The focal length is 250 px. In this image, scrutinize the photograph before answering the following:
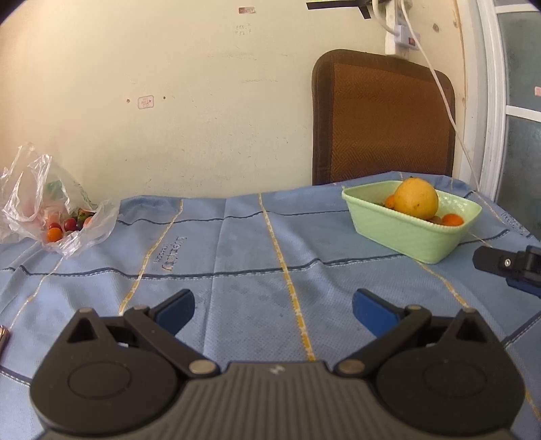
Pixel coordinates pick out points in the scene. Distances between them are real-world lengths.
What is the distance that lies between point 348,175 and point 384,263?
286 mm

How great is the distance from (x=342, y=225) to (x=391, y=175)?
9.39 inches

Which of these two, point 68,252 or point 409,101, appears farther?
point 409,101

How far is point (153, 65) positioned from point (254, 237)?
392 mm

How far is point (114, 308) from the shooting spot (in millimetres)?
196

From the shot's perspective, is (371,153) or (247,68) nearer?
(247,68)

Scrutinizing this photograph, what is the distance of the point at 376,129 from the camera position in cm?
46.3

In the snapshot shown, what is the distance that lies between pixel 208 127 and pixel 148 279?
0.320 m

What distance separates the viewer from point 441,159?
0.517 meters

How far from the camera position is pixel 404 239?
0.268 m

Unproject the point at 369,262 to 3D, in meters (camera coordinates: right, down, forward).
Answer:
(0.103, 0.032, 0.270)

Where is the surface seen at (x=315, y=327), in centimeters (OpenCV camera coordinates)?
(3.1, 7.4, 18.7)

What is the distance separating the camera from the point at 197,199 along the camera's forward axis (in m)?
0.480

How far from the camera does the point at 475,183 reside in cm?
52.0

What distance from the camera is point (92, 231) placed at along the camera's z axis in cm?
24.5

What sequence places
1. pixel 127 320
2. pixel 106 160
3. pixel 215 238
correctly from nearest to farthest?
pixel 127 320 → pixel 215 238 → pixel 106 160

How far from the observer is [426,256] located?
25.3 centimetres

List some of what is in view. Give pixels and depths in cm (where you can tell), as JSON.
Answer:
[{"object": "large yellow fruit", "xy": [416, 198], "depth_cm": 27.9}, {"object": "pale green bowl", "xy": [405, 237], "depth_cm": 26.4}, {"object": "clear plastic bag", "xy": [50, 210]}]
